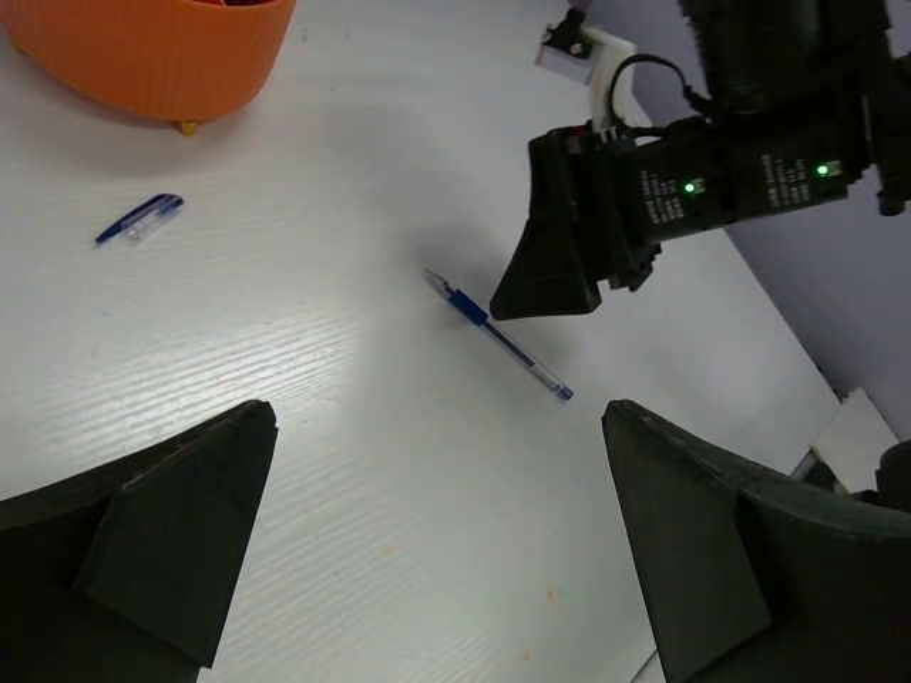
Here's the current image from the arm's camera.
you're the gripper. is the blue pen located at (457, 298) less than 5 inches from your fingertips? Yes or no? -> No
